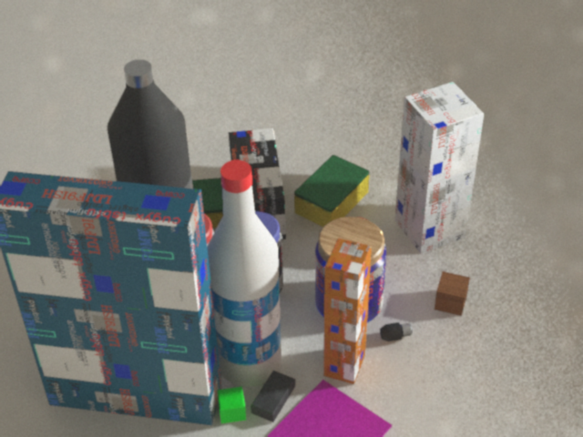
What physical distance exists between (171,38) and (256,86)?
19.2 centimetres

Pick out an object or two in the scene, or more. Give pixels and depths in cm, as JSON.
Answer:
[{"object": "bottle", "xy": [244, 285], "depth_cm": 105.8}, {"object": "box", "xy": [437, 166], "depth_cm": 122.5}]

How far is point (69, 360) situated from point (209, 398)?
0.156m

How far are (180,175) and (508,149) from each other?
52.9cm

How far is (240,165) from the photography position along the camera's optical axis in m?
1.001

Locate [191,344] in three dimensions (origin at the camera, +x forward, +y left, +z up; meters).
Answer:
(1.044, 0.102, -0.128)

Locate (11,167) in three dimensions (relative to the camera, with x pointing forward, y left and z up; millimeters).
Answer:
(1458, 398, 72)

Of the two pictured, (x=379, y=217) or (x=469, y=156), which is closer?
(x=469, y=156)

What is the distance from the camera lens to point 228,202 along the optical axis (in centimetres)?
101.1

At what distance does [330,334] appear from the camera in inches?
44.55

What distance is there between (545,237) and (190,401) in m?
0.527

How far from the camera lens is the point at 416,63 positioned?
5.318ft

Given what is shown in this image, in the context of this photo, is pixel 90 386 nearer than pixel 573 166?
Yes

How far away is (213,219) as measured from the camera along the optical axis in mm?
1353

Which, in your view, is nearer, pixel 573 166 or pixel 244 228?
pixel 244 228

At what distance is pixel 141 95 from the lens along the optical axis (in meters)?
1.107

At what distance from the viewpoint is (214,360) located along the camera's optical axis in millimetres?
1117

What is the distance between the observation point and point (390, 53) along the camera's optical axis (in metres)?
1.641
